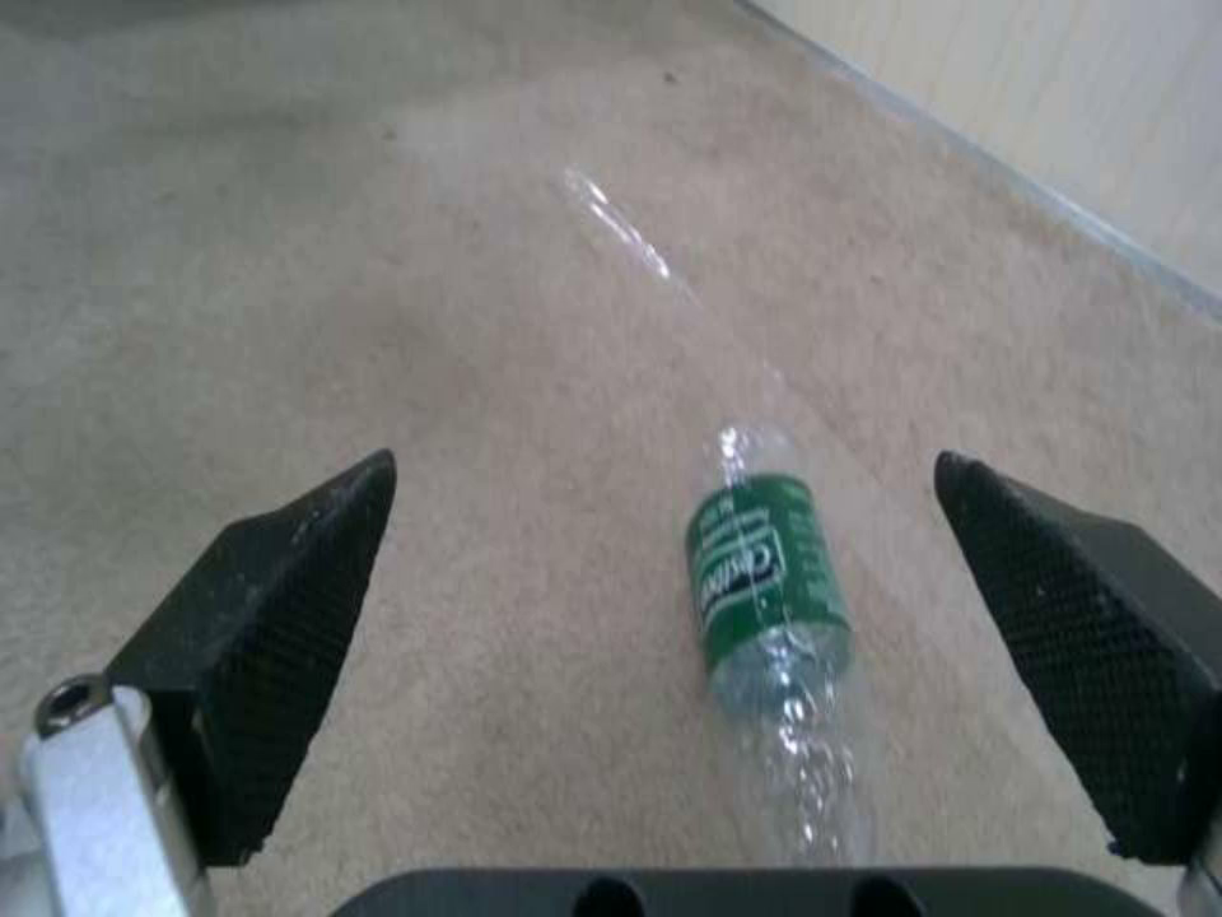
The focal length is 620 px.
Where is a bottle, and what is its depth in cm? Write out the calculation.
Pixel: (765, 590)
Edge pixels: (707, 663), (852, 633)
Span in pixels = √((852 - 707)² + (663 - 633)²) = 148 px
True span ≈ 5.5 cm
Distance = focal length · true span / span in pixels = 620 · 5.5 / 148 = 23.0 cm
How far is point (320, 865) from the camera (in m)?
0.21
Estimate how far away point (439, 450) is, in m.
0.32
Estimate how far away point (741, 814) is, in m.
0.23
